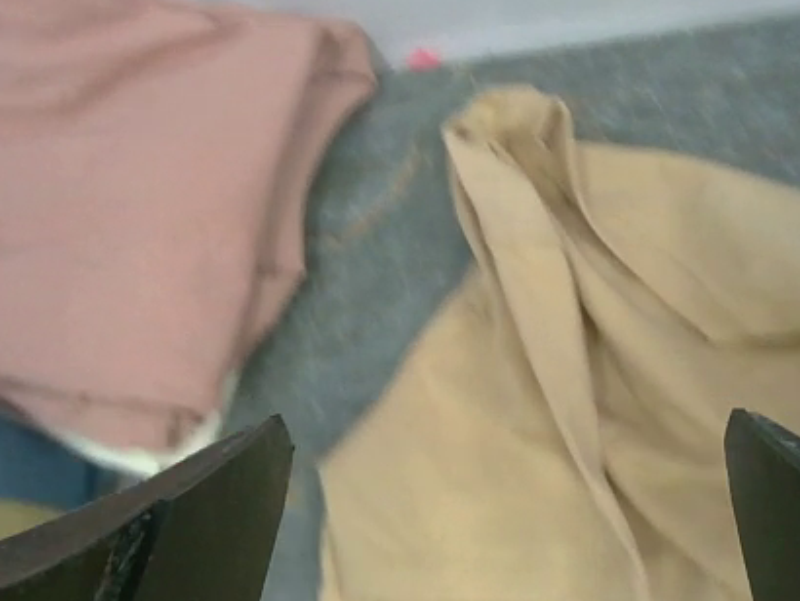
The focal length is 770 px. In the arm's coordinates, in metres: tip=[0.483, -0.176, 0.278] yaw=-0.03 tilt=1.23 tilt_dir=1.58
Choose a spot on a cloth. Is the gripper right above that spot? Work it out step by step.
Cloth: pixel (98, 260)
Where the gripper would land: (570, 549)
Gap right in the image ≈ -0.242 m
Gap up in the image ≈ 0.144 m
Image right, in the arm's axes = (cos(yaw), sin(yaw)) = (cos(-0.03), sin(-0.03)) = (1.000, -0.030)
Image up, in the arm's axes = (-sin(yaw), cos(yaw)) = (0.030, 1.000)
Move = gap right * image right + gap up * image up = -0.242 * (1.000, -0.030) + 0.144 * (0.030, 1.000) = (-0.238, 0.151) m
Target = tip + move = (0.483, -0.176) + (-0.238, 0.151) = (0.245, -0.025) m
Distance to move = sqrt((-0.238)^2 + 0.151^2) = 0.282 m
Lined up (within 0.02 m)? 0.282 >= 0.02, so no
